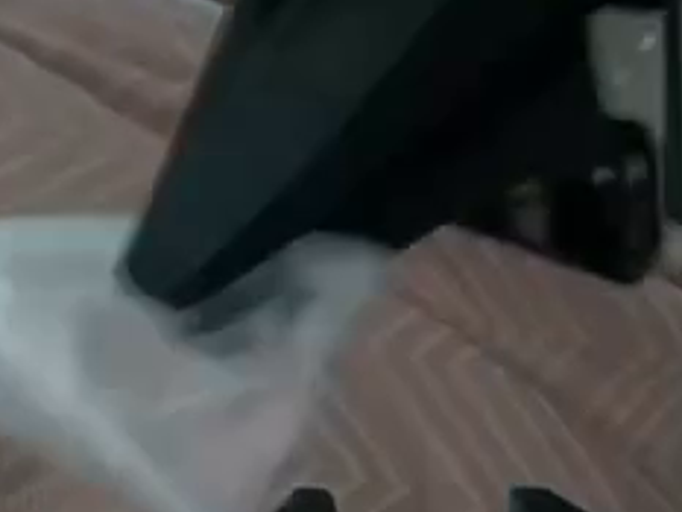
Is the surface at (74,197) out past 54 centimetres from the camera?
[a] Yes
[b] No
a
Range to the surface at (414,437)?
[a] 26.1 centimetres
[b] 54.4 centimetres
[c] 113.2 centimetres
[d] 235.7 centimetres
c
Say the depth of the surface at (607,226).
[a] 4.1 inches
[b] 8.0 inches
b
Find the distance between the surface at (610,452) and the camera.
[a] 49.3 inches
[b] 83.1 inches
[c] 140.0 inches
a
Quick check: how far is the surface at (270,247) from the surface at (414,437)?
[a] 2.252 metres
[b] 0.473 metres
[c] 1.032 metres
c
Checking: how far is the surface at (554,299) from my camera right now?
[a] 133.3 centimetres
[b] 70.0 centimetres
a
